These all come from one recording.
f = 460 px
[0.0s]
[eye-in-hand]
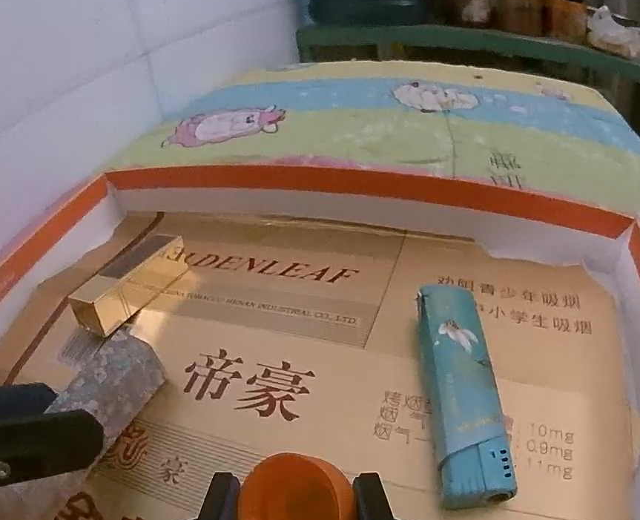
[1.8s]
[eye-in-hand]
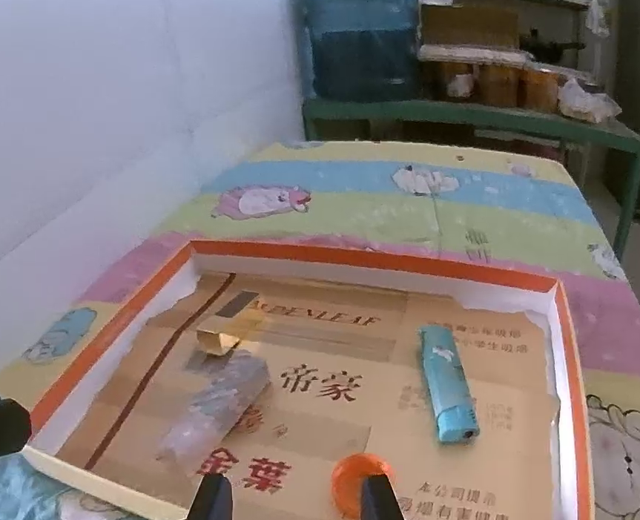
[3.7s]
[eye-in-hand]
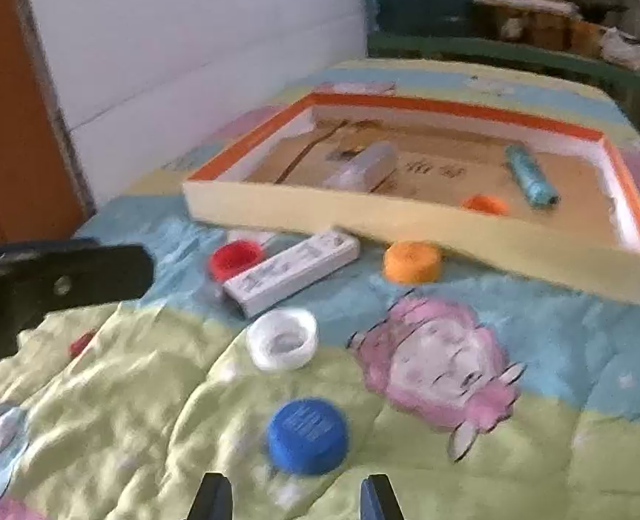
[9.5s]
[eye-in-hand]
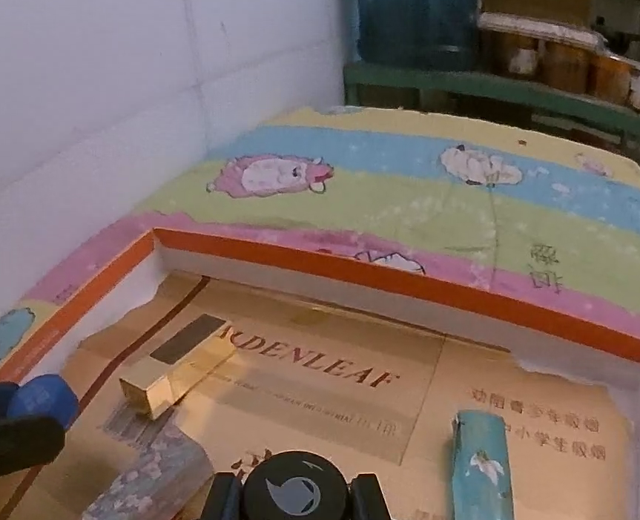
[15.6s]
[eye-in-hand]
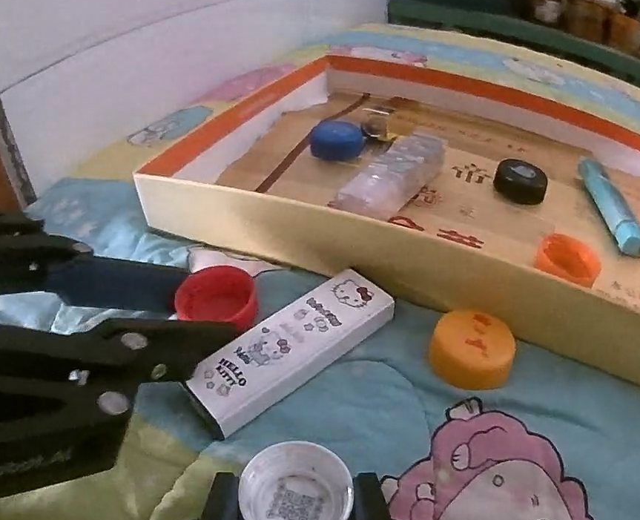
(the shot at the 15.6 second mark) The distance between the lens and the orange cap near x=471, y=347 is 6 in.
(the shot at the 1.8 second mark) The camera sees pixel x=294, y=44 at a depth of 38 in.
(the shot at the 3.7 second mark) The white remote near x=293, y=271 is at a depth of 10 in.
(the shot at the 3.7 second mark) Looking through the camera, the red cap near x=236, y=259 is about 10 in away.
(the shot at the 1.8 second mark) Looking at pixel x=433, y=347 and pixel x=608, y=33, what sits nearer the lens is pixel x=433, y=347.
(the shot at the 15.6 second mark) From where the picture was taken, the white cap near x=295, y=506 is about 4 in away.
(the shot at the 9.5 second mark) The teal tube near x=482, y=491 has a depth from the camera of 5 in.
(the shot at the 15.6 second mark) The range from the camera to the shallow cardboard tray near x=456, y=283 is 6 in.
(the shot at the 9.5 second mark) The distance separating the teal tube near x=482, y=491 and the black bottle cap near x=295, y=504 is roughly 3 in.
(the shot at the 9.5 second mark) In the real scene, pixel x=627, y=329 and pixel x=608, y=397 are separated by 3 in, point to point.
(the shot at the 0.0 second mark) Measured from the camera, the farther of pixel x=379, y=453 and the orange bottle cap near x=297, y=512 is pixel x=379, y=453.
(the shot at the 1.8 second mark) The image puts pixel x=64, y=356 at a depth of 12 in.
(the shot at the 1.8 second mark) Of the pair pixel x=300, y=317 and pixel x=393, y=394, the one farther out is pixel x=300, y=317.
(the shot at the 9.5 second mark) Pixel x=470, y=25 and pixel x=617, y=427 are 35 in apart.
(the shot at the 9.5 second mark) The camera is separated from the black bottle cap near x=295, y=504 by 4 in.
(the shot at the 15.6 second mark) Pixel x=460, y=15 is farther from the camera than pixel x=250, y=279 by 29 in.
